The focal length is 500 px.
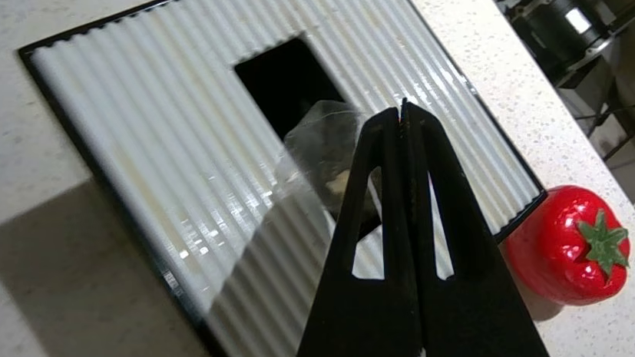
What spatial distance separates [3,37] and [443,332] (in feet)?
1.011

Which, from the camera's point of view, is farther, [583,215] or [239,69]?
[583,215]

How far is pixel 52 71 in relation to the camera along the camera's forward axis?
5.65 inches

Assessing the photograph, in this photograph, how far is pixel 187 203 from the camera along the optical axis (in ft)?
0.475

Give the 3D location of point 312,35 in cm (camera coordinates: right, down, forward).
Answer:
(-0.1, -5.0, 17.2)

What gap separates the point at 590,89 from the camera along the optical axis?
1.199 meters

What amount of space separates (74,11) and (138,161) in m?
0.209

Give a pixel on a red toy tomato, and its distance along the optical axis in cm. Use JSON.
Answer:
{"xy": [570, 247], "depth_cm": 29.4}

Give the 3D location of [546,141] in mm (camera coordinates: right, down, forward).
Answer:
(186, -30, 386)

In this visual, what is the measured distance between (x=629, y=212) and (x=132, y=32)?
1.326ft

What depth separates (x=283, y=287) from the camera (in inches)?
5.81

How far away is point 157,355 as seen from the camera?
0.268m

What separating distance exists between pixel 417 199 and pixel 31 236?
0.240m

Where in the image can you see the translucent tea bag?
(316, 140)

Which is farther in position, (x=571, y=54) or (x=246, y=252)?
(x=571, y=54)

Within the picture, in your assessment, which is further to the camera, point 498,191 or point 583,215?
point 583,215

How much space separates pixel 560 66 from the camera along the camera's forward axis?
3.297 feet

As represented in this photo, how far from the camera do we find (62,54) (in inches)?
5.72

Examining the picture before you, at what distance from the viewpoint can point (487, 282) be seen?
0.252ft
